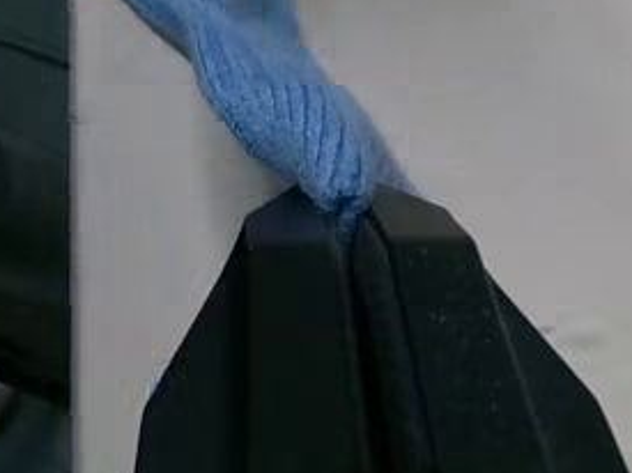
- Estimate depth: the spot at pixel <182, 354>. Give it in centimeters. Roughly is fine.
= 7
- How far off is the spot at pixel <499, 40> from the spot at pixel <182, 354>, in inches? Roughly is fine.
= 6
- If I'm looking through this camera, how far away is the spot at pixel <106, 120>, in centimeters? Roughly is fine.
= 22
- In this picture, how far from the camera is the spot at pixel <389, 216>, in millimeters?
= 81
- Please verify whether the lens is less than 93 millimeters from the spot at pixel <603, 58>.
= no
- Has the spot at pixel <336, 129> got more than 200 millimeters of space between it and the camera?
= no
